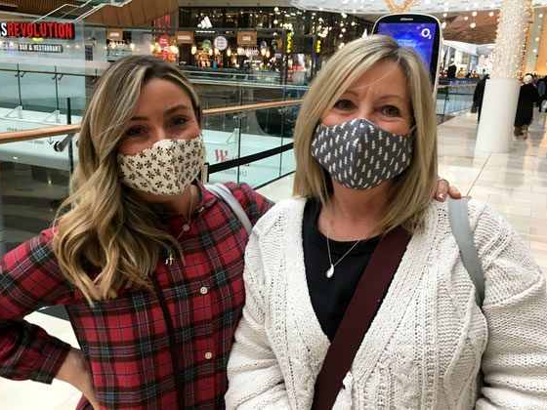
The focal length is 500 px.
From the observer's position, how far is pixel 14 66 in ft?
47.5

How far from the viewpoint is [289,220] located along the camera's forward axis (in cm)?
127

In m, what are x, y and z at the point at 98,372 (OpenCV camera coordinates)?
(-0.43, 0.41, 1.24)

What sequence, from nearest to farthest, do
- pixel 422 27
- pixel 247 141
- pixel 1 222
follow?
pixel 1 222, pixel 422 27, pixel 247 141

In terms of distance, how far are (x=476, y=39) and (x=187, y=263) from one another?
37.9 meters

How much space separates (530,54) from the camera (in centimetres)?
2633

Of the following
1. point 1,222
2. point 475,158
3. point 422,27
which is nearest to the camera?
point 1,222

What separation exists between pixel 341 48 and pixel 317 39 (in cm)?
2179

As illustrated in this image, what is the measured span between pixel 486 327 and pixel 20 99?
1059 cm

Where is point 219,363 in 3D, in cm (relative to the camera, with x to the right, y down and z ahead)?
(-14, 42, 133)

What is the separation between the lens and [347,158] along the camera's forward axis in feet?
3.69

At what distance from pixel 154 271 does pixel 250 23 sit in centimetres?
2791

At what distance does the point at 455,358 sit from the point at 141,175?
0.84 m

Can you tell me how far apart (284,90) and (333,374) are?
777 cm

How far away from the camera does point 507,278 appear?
40.6 inches

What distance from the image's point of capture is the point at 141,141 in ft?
4.15

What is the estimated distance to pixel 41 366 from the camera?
126cm

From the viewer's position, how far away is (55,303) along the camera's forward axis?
1.19 meters

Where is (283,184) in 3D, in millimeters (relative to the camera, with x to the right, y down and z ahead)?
(144, -281, 7065)

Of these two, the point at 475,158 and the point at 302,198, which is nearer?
the point at 302,198

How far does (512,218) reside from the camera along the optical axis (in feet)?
18.8

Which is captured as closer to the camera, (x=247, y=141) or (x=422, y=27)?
(x=422, y=27)

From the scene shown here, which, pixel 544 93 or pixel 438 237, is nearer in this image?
pixel 438 237
